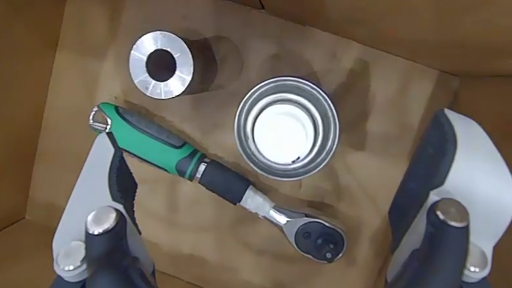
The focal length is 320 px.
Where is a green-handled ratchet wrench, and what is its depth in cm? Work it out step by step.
Location: (136, 132)
Edge pixels: (93, 108), (342, 252)
Size in pixels = sqrt((342 - 93)^2 + (252 - 108)^2) = 288 px
True size: about 20.3 cm
Distance from the camera = focal length * true size / size in pixels = 320 * 20.3 / 288 = 22.6 cm
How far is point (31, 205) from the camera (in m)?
0.259
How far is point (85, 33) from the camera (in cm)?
23.6
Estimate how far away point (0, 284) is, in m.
0.199
